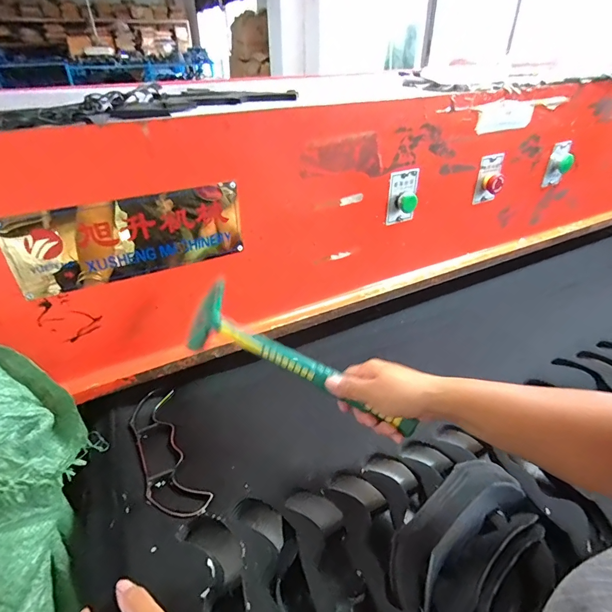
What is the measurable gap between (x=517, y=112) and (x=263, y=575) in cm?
82.5

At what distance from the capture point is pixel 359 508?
0.47 metres

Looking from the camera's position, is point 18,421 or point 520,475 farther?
point 520,475

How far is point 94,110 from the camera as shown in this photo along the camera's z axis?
1.494 feet

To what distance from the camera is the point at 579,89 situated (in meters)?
0.74

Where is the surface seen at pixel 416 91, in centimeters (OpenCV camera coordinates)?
(21.0, -40.9, 74.4)

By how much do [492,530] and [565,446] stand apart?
16.6cm

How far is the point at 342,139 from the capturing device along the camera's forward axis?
569 millimetres

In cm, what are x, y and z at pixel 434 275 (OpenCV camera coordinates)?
(26.3, -6.2, 79.7)

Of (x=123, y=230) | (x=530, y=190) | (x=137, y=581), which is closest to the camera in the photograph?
(x=137, y=581)

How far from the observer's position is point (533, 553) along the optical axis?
42.8cm

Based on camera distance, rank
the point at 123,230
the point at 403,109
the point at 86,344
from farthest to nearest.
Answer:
the point at 403,109
the point at 86,344
the point at 123,230

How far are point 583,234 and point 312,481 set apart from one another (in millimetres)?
954

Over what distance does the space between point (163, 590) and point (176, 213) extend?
421mm

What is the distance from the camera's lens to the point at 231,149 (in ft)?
1.65

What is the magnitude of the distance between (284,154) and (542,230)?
2.445 ft

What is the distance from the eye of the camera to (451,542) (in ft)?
1.44

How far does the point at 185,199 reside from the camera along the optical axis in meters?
0.50

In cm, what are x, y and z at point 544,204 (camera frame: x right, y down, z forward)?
(55.6, -23.7, 91.0)

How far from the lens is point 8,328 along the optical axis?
0.48 metres

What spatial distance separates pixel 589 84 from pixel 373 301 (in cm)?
57.6

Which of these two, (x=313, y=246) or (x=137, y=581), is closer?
(x=137, y=581)

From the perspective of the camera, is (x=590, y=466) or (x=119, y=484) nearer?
(x=590, y=466)
